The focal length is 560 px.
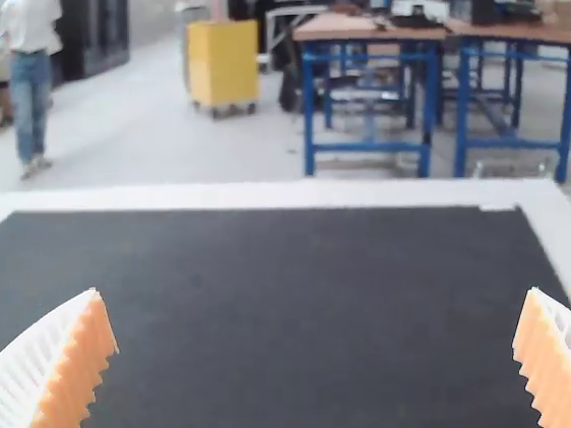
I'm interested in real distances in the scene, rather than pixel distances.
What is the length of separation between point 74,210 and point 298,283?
22.30 inches

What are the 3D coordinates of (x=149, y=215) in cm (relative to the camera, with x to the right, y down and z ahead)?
(-25.5, 0.2, 102.7)

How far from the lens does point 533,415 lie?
1.498ft

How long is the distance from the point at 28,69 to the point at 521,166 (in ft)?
11.820

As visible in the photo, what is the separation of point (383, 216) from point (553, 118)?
417.1 centimetres

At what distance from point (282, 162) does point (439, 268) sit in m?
2.989

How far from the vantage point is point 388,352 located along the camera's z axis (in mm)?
588

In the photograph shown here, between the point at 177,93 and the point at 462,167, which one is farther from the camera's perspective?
the point at 177,93

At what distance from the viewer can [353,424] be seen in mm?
485

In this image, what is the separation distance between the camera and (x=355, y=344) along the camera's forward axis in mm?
607

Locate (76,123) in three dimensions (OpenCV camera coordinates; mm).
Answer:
(-2201, -951, 5435)

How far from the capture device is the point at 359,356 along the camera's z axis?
585mm

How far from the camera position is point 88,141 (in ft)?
15.291

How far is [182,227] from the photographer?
0.960 metres

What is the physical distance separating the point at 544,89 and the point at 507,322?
5868mm

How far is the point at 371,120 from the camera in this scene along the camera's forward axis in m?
4.007

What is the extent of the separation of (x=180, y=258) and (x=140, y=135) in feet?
13.314

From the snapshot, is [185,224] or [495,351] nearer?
[495,351]

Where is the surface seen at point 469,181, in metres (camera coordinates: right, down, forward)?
(0.370, -0.066, 1.079)

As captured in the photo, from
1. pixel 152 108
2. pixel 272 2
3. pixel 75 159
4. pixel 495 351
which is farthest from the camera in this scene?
pixel 272 2

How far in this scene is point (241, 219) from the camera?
978 mm

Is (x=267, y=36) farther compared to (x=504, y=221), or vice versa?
(x=267, y=36)

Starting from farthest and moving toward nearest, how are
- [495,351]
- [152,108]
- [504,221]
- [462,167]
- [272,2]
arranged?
[272,2]
[152,108]
[462,167]
[504,221]
[495,351]
